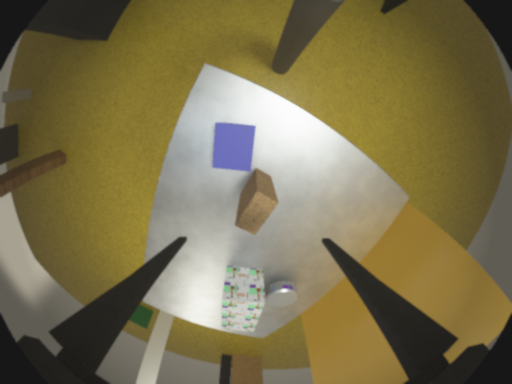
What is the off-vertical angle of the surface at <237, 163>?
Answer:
90 deg.
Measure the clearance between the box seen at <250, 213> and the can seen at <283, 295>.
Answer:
23.5 cm.
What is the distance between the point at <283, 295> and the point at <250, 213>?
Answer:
29.9 cm.
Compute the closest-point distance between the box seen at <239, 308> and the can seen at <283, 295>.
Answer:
2.0 cm.
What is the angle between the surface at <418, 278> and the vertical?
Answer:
0 deg.
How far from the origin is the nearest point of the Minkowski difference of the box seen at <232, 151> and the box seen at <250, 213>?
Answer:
0.8 cm.
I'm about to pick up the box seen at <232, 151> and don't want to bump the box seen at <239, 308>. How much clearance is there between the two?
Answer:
23.6 cm.
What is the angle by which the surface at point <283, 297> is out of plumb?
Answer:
90 deg.
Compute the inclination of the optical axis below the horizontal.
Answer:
67 deg.
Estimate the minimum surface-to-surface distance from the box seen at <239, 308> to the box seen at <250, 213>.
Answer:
17.6 cm.
